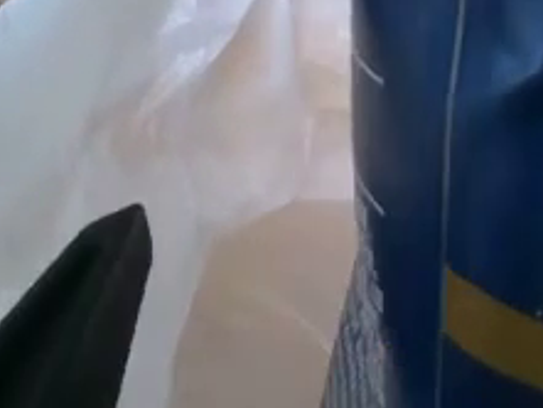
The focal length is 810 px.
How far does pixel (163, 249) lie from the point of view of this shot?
7.6 inches.
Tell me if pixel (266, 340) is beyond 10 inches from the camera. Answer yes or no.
No.
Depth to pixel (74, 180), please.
6.2 inches.
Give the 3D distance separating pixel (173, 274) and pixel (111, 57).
2.3 inches.
